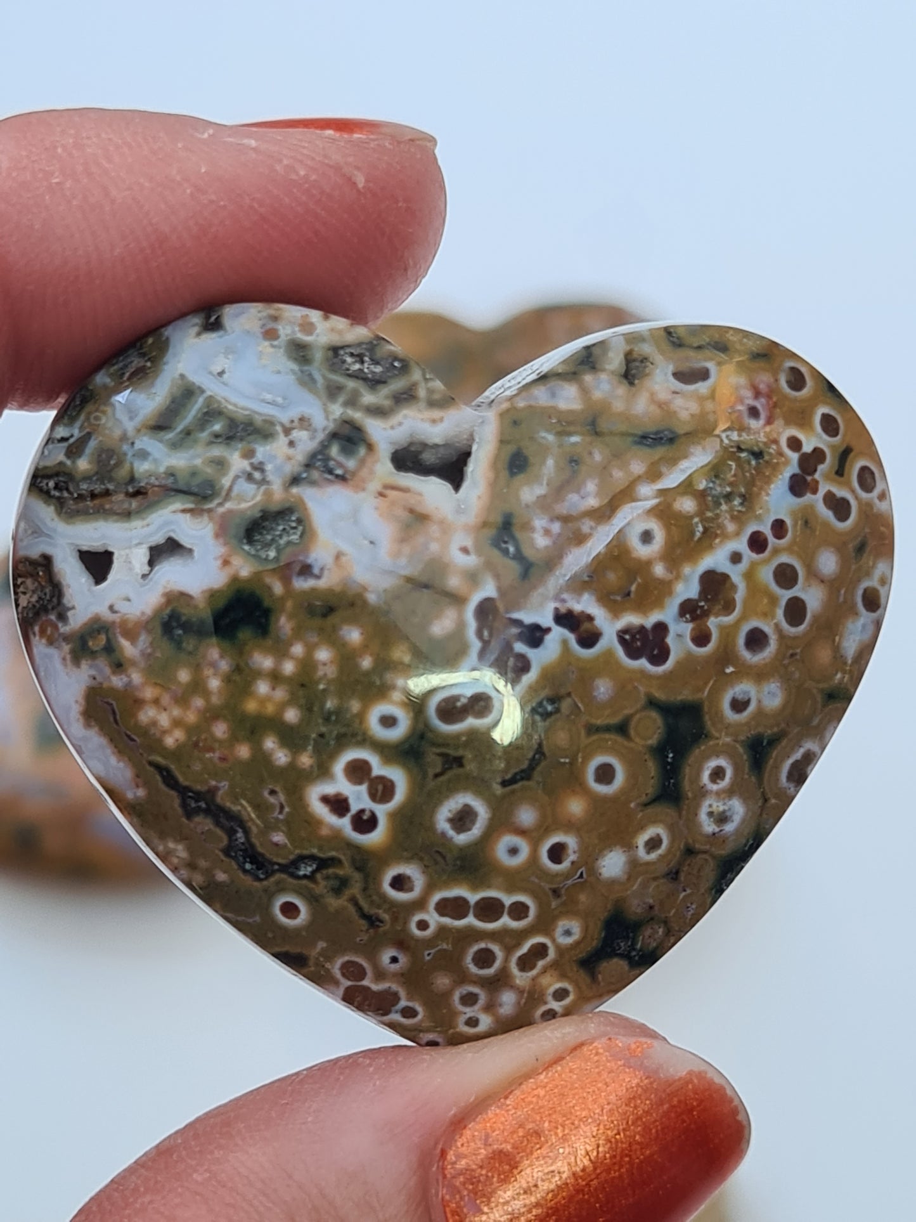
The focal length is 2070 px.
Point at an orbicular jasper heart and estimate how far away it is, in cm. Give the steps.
Pixel: (453, 642)
Endpoints: (19, 617), (868, 654)
Size in pixels = √((868 - 19)² + (654 - 617)²) = 850 px
Actual size ≈ 4.6 cm
Distance from the camera = focal length · actual size / size in pixels = 2070 · 4.6 / 850 = 11.2 cm
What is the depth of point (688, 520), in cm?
11.3
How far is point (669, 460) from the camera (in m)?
0.114
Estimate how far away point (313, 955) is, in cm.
11.4
